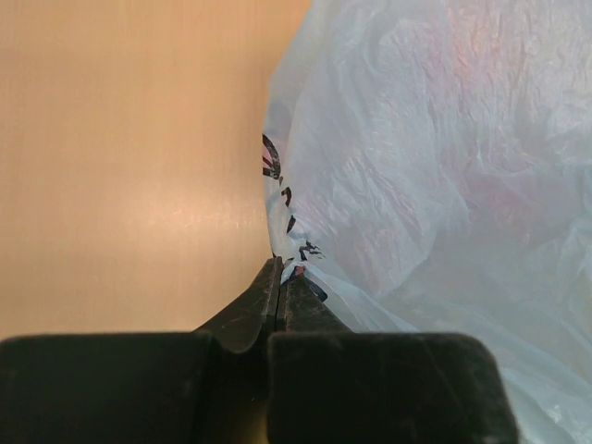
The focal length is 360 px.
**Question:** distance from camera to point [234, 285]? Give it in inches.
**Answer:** 11.3

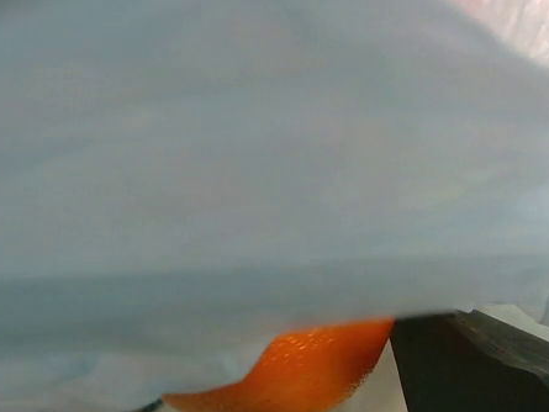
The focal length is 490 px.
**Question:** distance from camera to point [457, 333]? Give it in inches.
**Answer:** 3.7

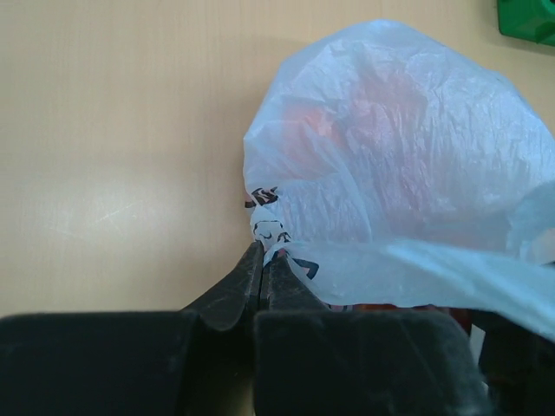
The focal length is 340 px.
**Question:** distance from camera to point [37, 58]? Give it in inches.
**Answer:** 10.4

